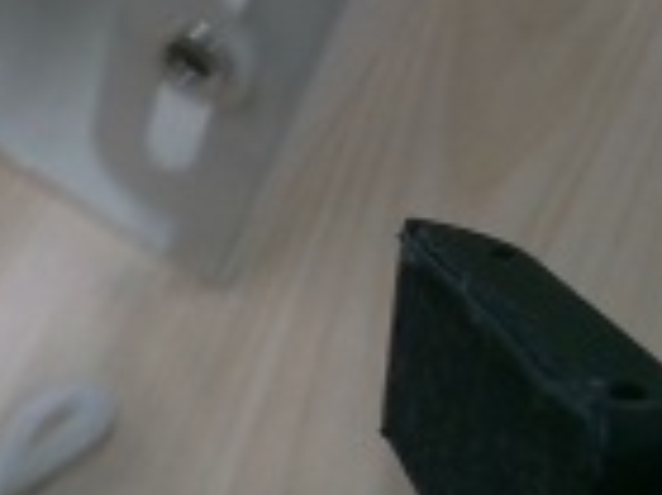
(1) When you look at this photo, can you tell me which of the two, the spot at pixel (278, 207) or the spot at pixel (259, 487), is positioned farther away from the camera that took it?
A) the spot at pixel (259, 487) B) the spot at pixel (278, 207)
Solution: B
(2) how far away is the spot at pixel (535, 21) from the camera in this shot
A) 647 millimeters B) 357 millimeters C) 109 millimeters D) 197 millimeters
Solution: D
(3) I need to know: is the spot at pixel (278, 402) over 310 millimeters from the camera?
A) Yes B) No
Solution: B
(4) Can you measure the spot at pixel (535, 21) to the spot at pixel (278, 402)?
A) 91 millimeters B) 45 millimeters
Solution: A
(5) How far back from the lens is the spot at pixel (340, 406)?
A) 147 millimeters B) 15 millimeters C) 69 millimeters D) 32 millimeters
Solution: A
